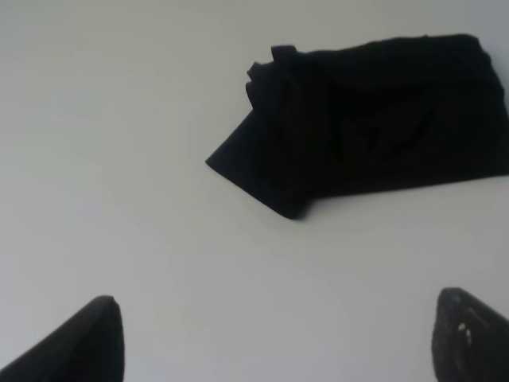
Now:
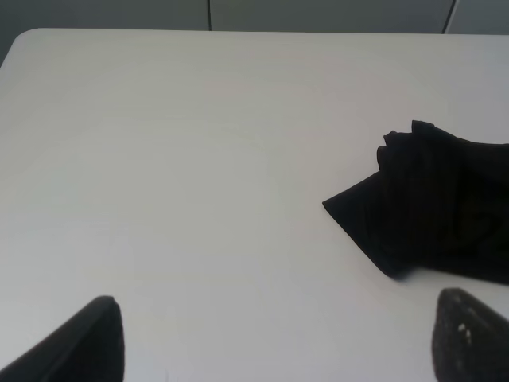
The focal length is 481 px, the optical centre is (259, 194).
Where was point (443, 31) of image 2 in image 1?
out of view
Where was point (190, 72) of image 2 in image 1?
[13, 46]
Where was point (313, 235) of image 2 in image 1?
[205, 198]
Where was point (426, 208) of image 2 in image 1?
[307, 139]
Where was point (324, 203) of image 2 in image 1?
[207, 161]
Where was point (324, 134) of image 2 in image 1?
[188, 81]
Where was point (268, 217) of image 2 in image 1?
[152, 194]
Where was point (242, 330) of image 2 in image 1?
[157, 326]
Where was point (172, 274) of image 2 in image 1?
[63, 292]
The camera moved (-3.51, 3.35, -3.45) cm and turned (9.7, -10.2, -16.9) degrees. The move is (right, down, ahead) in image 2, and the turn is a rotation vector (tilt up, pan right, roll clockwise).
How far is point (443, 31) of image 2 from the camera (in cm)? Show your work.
Match in image 1: out of view, so can't triangulate
Depth ≈ 85.9 cm
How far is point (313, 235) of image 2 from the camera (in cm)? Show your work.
Match in image 1: (205, 198)
Lens distortion: small
Without the rotation = (205, 198) rotated by (-9.7, 10.2, 16.9) degrees = (279, 276)
Shift in y = 276 - 235 = 41 px
Pixels from centre = 276 - 194 = 82 px
Depth = (focal length · move down - pixels from centre · move ahead) / shift = (481 · 3.35 - 82 · (-3.45)) / 41 = (1611.35 - (-282.9)) / 41 = 1894.25 / 41 = 46.2 cm
